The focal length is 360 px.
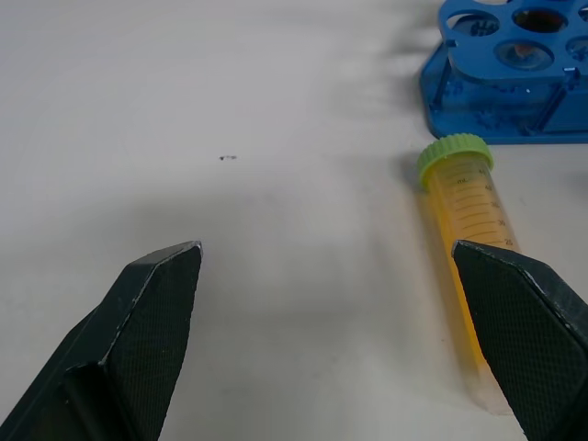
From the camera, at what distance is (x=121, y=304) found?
2.53 inches

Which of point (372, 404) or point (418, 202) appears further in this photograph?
point (418, 202)

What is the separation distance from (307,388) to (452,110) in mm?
177

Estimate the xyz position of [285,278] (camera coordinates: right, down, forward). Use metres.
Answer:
(-0.005, 0.026, 0.165)

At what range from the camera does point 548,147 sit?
21.0cm

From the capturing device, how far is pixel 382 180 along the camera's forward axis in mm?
198

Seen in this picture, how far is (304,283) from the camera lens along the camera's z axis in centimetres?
16.4

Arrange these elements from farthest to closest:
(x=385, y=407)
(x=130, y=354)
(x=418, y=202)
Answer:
(x=418, y=202), (x=385, y=407), (x=130, y=354)

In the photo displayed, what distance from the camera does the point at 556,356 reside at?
6.2 centimetres

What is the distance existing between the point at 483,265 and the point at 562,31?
18.4 cm

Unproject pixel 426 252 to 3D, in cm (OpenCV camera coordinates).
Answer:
(6.2, 1.4, 17.3)

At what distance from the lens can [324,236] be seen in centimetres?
17.8

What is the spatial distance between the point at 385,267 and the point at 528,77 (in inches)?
4.57

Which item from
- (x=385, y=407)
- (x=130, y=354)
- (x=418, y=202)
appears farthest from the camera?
(x=418, y=202)

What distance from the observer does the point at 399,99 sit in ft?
0.78

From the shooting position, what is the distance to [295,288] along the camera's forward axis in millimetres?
162

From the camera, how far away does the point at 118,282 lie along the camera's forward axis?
7.0cm

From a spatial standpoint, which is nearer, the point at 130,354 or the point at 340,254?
the point at 130,354

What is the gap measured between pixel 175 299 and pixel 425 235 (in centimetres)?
13.3

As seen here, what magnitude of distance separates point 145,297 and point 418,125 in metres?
0.20

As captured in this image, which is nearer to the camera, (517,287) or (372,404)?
(517,287)

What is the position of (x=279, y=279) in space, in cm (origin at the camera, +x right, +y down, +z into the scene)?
(-0.7, 2.6, 16.5)
